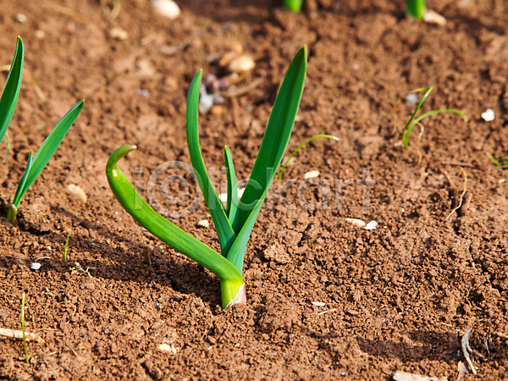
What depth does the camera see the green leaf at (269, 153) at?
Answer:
42.0 cm
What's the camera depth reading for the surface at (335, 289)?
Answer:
46.3 cm
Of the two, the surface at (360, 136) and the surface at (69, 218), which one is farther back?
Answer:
The surface at (360, 136)
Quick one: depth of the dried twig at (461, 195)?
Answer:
50.6 cm
